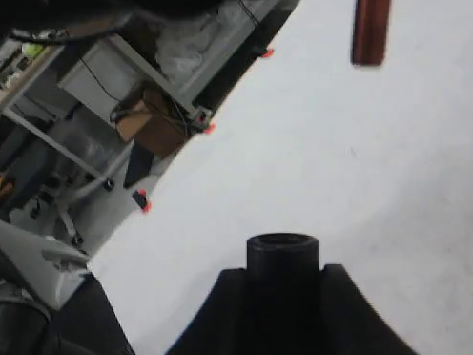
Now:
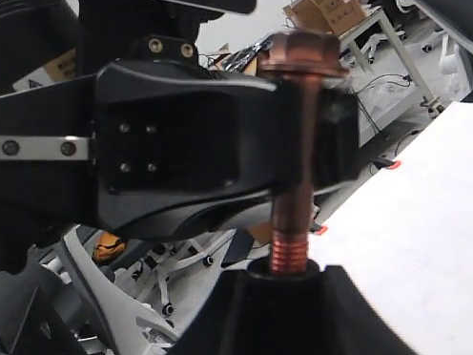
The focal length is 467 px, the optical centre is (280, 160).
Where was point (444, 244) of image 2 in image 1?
[319, 118]
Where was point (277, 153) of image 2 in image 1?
moved
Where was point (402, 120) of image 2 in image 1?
[281, 8]
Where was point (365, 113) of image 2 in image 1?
[243, 6]
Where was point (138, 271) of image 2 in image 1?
[35, 209]
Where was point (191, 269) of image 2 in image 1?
[92, 196]
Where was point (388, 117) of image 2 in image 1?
[266, 6]
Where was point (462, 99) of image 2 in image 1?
out of view
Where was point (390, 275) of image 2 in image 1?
[276, 155]
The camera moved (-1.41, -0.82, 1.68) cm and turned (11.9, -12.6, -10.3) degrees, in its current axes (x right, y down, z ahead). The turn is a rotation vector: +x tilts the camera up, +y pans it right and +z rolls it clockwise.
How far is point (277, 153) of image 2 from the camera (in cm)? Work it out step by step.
In image 1: it moved, so can't triangulate
Estimated depth ≈ 10.4 cm
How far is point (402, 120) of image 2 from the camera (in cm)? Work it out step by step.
In image 1: (281, 8)
Lens distortion: small
Corrected for the turn = (281, 8) rotated by (-11.9, 12.6, 10.3) degrees = (401, 119)
Disparity in x = 401 - 402 = -1 px, too small to triangulate
Estimated depth ≈ 234.9 cm
